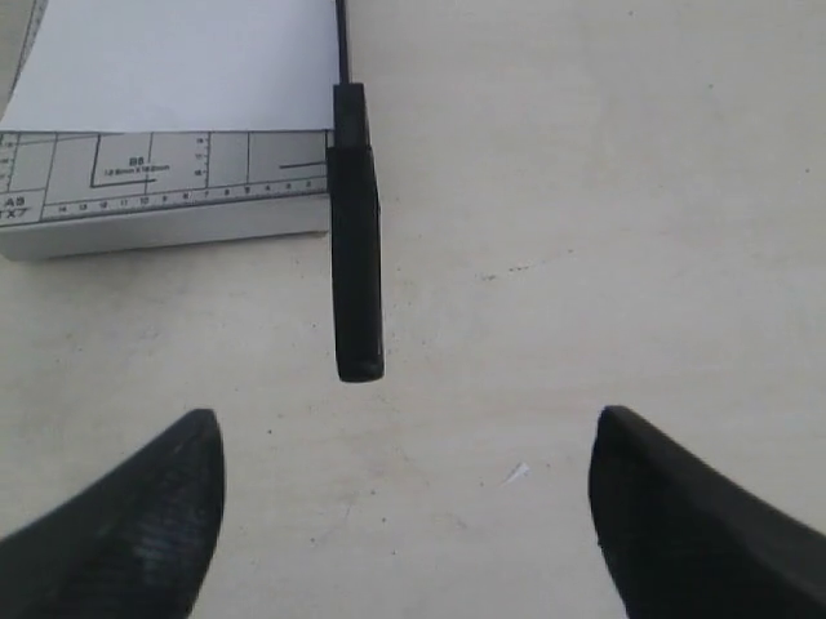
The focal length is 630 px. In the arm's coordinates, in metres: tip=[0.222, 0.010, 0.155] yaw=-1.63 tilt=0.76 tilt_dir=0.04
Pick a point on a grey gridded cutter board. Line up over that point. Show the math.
Grey gridded cutter board: at (79, 192)
Where the gripper would land: (435, 509)
Error right in the picture ~ -0.174 m
Error up in the picture ~ 0.147 m
Picture right, in the arm's axes = (cos(yaw), sin(yaw)) = (cos(-1.63), sin(-1.63)) = (-0.059, -0.998)
Picture up, in the arm's axes = (-sin(yaw), cos(yaw)) = (0.998, -0.059)
Move = error right * picture right + error up * picture up = -0.174 * (-0.059, -0.998) + 0.147 * (0.998, -0.059) = (0.157, 0.165) m
New position = tip + move = (0.222, 0.010) + (0.157, 0.165) = (0.379, 0.175) m
Distance to move = sqrt(0.157**2 + 0.165**2) = 0.228 m
Lined up before the move (within 0.02 m)? 0.228 >= 0.02, so no
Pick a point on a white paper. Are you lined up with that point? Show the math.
White paper: at (112, 65)
Where the gripper would land: (435, 509)
Error right in the picture ~ -0.175 m
Error up in the picture ~ 0.230 m
Picture right, in the arm's axes = (cos(yaw), sin(yaw)) = (cos(-1.63), sin(-1.63)) = (-0.059, -0.998)
Picture up, in the arm's axes = (-sin(yaw), cos(yaw)) = (0.998, -0.059)
Move = error right * picture right + error up * picture up = -0.175 * (-0.059, -0.998) + 0.230 * (0.998, -0.059) = (0.240, 0.161) m
New position = tip + move = (0.222, 0.010) + (0.240, 0.161) = (0.462, 0.171) m
Distance to move = sqrt(0.240**2 + 0.161**2) = 0.289 m
Lined up (within 0.02 m)? 0.289 >= 0.02, so no
